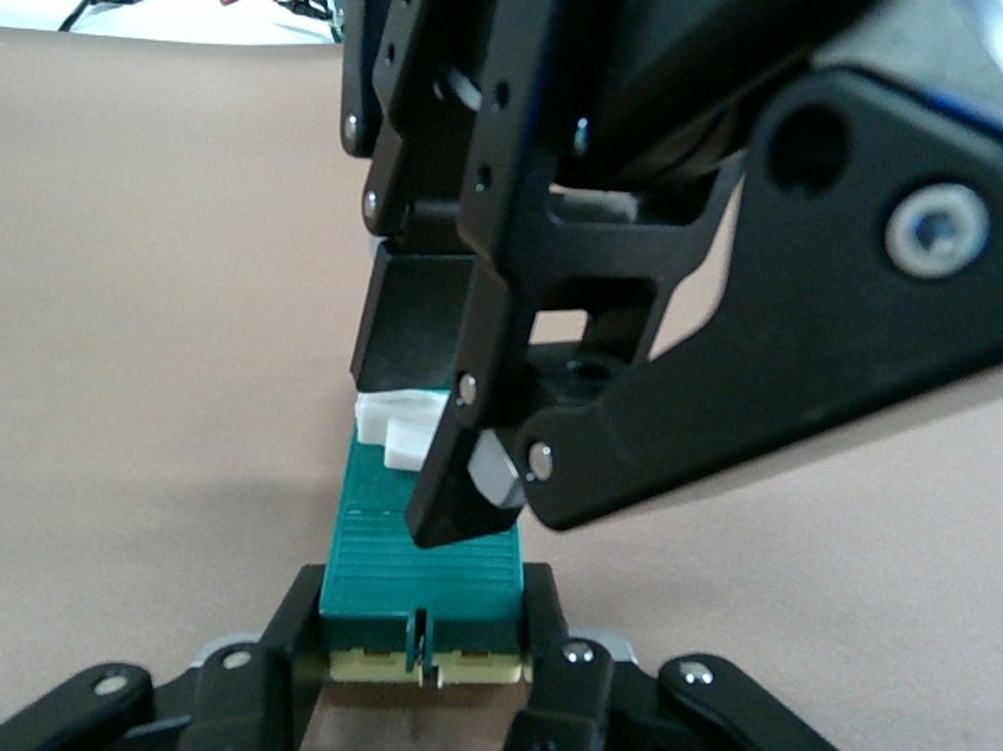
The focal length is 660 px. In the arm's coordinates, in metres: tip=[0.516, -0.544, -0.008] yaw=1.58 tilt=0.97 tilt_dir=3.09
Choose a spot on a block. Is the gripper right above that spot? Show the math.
Block: pixel (416, 572)
Going straight down, the gripper lands at: (426, 600)
Gap right in the picture ≈ -0.003 m
Gap up in the picture ≈ -0.010 m (measured parallel to the ground, though from here the point appears above the landing spot)
Picture right, in the arm's axes = (cos(yaw), sin(yaw)) = (cos(1.58), sin(1.58)) = (-0.009, 1.000)
Picture up, in the arm's axes = (-sin(yaw), cos(yaw)) = (-1.000, -0.009)
Move = gap right * picture right + gap up * picture up = -0.003 * (-0.009, 1.000) + (-0.010) * (-1.000, -0.009) = (0.010, -0.003) m
Target = tip + move = (0.516, -0.544) + (0.010, -0.003) = (0.526, -0.547) m
Distance to move = sqrt(0.010^2 + (-0.003)^2) = 0.010 m
Lined up (within 0.02 m)? 0.010 < 0.02, so yes
